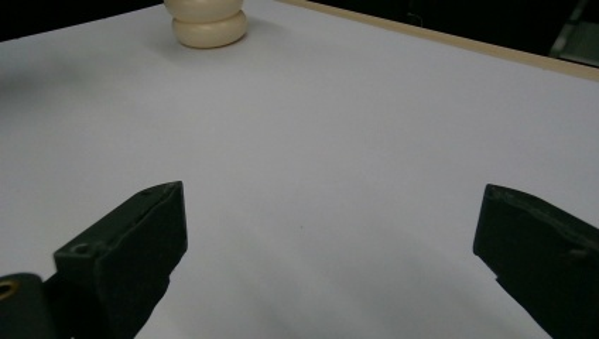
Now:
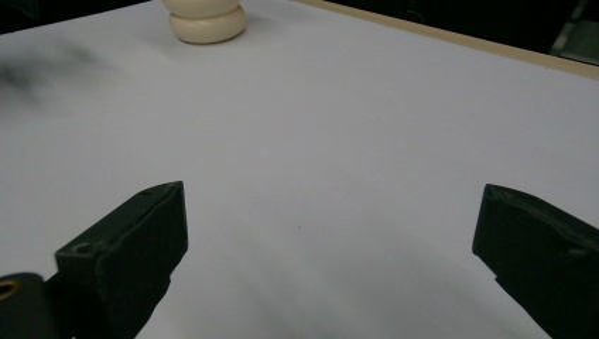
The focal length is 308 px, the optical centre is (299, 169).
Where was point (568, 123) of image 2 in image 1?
[567, 125]
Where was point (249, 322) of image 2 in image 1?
[254, 323]
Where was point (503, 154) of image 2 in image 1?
[503, 156]
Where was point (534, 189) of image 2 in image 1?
[534, 190]
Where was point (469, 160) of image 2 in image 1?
[470, 161]
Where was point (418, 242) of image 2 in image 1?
[420, 243]
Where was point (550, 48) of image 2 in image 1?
[549, 50]
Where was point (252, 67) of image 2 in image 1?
[254, 70]
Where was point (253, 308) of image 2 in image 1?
[258, 309]
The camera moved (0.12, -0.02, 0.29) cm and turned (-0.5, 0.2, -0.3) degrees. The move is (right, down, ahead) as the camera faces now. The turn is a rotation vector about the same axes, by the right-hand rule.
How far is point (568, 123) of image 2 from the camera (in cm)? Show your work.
Same point in image 1: (567, 125)
Lens distortion: small
With the camera's turn undone = (567, 125) rotated by (0.5, -0.2, 0.3) degrees = (566, 124)
Disparity in x = 566 − 568 = -2 px, too small to triangulate
Estimated depth ≈ 25.6 cm
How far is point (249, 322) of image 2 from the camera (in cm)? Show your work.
Same point in image 1: (254, 323)
Lens distortion: small
With the camera's turn undone = (254, 323) rotated by (0.5, -0.2, 0.3) degrees = (252, 319)
Disparity in x = 252 − 249 = 3 px, too small to triangulate
Estimated depth ≈ 15.1 cm
